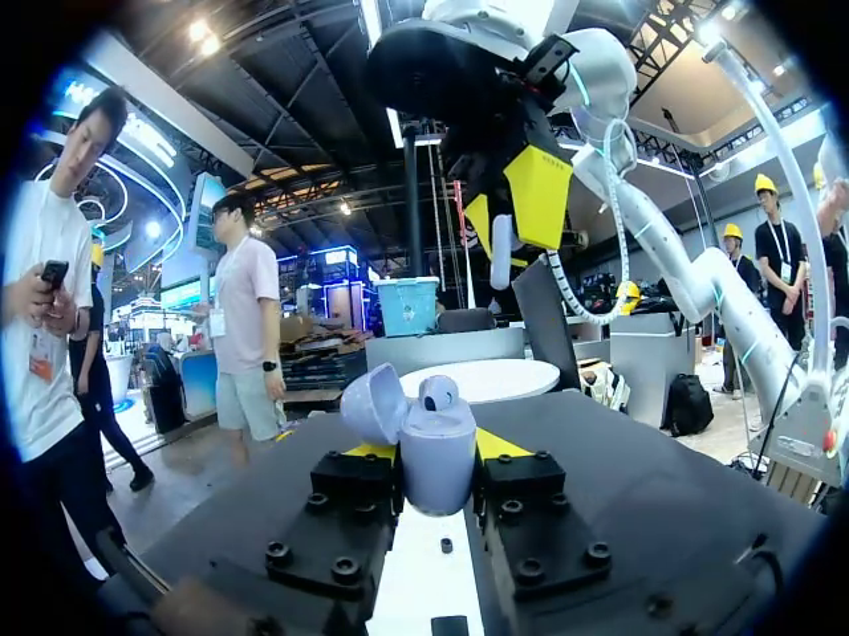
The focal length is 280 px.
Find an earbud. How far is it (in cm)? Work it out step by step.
Position in the image: (438, 391)
Edges: (419, 392), (458, 392)
Apparent span = 458 - 419 = 39 px
Real span ≈ 1.5 cm
Distance = focal length * real span / apparent span = 280 * 1.5 / 39 = 10.8 cm
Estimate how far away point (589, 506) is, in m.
0.215
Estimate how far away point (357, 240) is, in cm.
632.6
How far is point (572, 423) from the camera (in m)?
0.448
